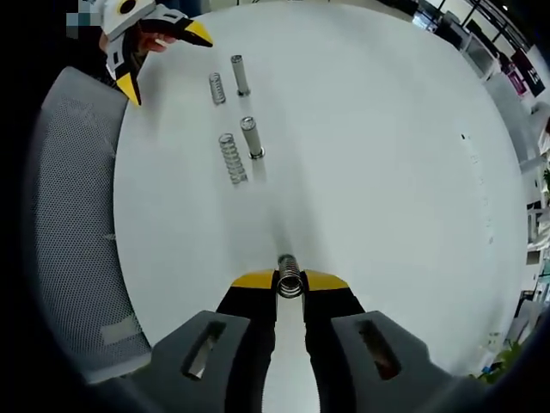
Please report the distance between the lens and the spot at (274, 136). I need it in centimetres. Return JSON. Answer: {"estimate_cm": 19}
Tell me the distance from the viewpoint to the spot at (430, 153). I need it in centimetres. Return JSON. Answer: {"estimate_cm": 19}
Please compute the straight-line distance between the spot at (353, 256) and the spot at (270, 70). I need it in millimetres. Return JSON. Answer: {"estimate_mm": 259}
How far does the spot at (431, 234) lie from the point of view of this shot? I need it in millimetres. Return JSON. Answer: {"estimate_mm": 166}
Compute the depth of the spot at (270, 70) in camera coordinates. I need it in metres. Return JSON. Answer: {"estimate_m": 0.21}
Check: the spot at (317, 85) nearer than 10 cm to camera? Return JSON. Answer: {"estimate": false}
